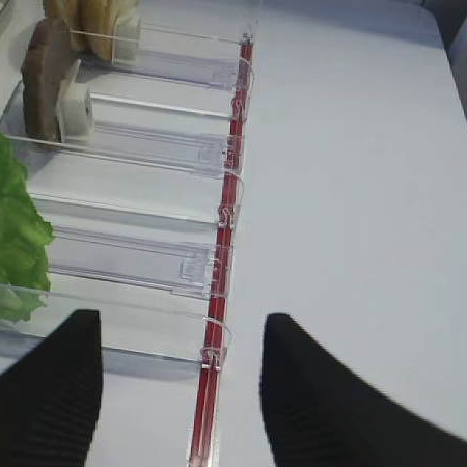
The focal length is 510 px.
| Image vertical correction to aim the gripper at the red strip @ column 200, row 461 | down |
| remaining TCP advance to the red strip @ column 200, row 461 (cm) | 10 |
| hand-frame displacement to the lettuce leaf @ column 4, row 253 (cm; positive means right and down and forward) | (-10, 4, 14) |
